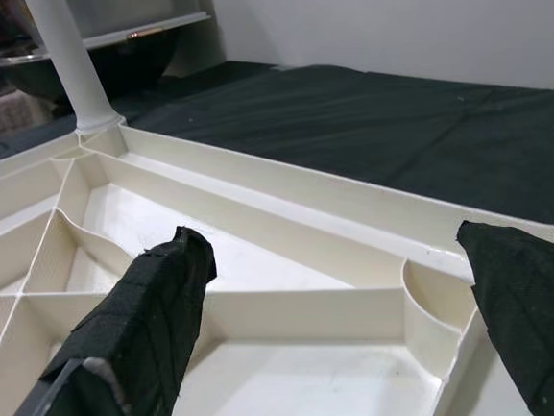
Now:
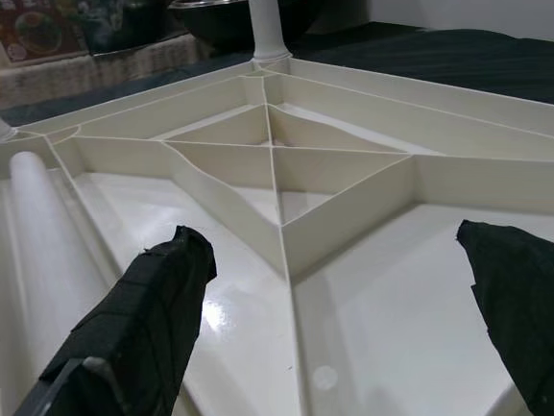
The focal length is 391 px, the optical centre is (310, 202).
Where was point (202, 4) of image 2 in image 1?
[29, 58]
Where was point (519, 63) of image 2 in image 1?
[359, 106]
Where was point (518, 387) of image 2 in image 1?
on the gripper
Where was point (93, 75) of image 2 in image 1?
out of view
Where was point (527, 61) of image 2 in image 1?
[367, 102]
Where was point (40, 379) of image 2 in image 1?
on the gripper
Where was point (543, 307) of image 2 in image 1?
on the gripper
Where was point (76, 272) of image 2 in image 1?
out of view
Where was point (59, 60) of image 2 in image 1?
out of view
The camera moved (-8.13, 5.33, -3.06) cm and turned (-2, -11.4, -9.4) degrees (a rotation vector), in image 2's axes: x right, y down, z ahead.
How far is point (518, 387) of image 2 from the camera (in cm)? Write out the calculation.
In image 1: it moves with the camera, so can't triangulate
Depth ≈ 7.9 cm
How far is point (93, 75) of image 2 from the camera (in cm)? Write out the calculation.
In image 1: out of view, so can't triangulate
Depth ≈ 87.1 cm
